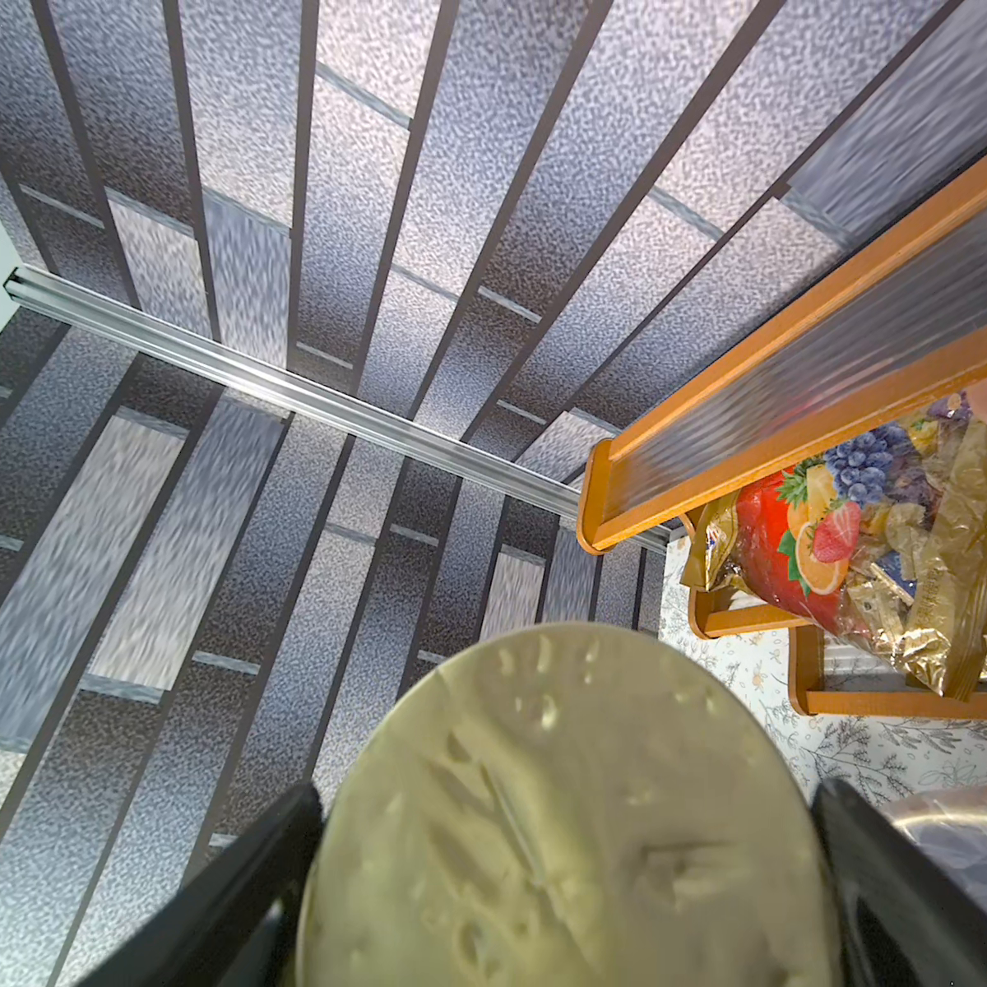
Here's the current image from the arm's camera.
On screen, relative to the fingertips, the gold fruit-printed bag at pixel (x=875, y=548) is higher.
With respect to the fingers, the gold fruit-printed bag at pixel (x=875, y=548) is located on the right.
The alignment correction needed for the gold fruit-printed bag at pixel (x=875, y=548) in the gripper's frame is 20 cm right and 10 cm down.
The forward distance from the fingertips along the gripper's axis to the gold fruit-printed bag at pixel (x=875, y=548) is 24 cm.
